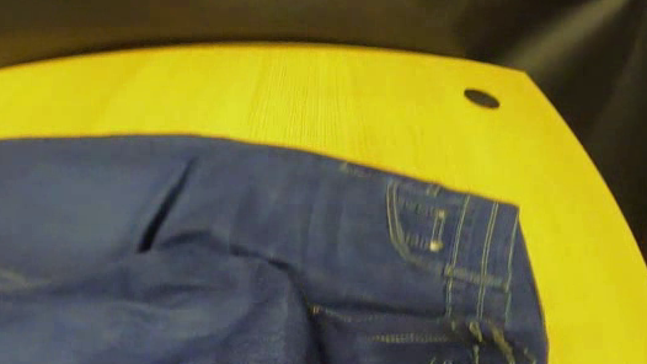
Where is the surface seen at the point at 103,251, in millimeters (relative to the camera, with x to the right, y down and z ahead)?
(-164, 54, 259)

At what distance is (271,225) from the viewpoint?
11.47 inches

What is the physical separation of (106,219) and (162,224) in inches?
2.08

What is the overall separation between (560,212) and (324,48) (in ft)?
1.493

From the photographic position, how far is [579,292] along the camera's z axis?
0.300 meters

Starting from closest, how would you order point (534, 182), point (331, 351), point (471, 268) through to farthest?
point (331, 351)
point (471, 268)
point (534, 182)

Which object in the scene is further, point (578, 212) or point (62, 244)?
point (578, 212)

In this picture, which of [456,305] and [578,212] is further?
[578,212]

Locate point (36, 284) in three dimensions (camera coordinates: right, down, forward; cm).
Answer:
(-20.8, 7.6, 22.1)

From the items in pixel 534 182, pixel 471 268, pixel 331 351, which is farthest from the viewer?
pixel 534 182

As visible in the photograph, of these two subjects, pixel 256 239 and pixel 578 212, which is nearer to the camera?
pixel 256 239

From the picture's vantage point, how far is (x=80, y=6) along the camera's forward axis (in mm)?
487

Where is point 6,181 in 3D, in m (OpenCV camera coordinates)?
(-0.322, -0.017, 0.312)

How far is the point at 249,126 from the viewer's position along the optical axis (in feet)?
1.457

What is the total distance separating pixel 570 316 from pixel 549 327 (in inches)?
1.23

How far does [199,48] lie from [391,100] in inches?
12.89

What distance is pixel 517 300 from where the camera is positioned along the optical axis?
10.48 inches

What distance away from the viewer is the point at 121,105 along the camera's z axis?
1.512ft

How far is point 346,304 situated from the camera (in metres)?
0.246

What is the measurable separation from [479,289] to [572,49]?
64.2 centimetres

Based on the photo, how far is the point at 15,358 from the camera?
0.565ft

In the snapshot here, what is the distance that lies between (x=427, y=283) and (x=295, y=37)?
50.4cm

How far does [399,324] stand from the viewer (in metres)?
0.235
